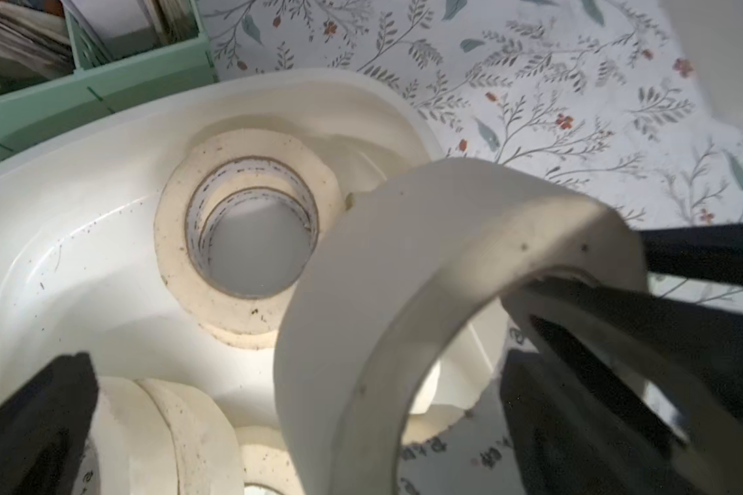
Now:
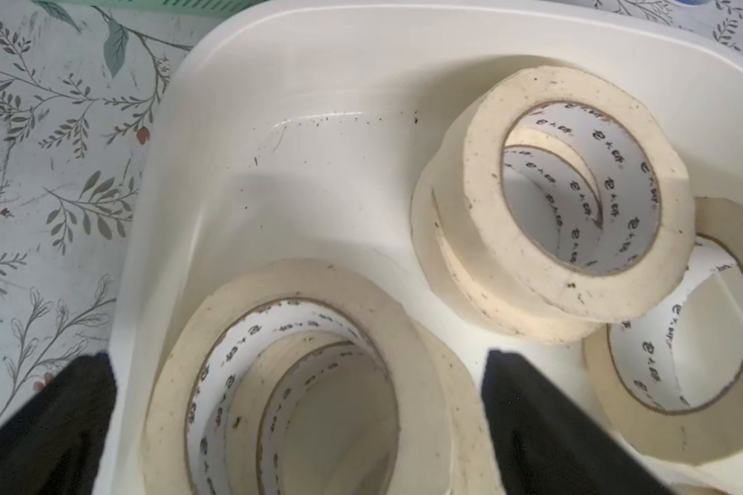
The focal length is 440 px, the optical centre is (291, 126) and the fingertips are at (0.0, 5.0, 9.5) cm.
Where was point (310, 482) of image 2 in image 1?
out of view
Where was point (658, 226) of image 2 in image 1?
[317, 233]
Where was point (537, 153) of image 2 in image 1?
[255, 191]
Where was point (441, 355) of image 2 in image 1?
[174, 405]
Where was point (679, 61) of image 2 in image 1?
[311, 91]
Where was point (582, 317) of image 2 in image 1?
[266, 333]
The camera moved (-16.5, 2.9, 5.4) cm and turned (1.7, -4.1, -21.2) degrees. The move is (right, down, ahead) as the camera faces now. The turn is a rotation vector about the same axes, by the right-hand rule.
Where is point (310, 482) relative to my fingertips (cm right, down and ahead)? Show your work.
In image 1: out of view, so can't triangulate
Depth ≈ 22.8 cm
Right of the camera ≈ 1.0 cm
Down from the camera ≈ 17.3 cm
Offset = (right, down, depth) - fingertips = (1.0, 17.3, 22.8) - (0.0, 5.0, 9.5) = (1.0, 12.3, 13.3) cm
Between the fingers? no
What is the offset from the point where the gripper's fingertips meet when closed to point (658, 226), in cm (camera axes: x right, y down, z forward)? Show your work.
In image 1: (317, 233)
Lens distortion: small
Corrected for the turn = (317, 233) rotated by (-1.7, 4.1, 21.2) degrees = (305, 255)
Disparity in x = 305 - 658 = -353 px
Pixels from centre = 305 - 291 = 14 px
Depth = (focal length · move right - pixels from centre · move ahead) / disparity = (440 · (-16.5) - 14 · 5.4) / (-353) = (-7260 - 75.6) / (-353) = -7335.6 / (-353) = 20.8 cm
Right of the camera ≈ 17.4 cm
Down from the camera ≈ 4.5 cm
Offset = (right, down, depth) - fingertips = (17.4, 4.5, 20.8) - (0.0, 5.0, 9.5) = (17.4, -0.5, 11.3) cm
Between the fingers? no
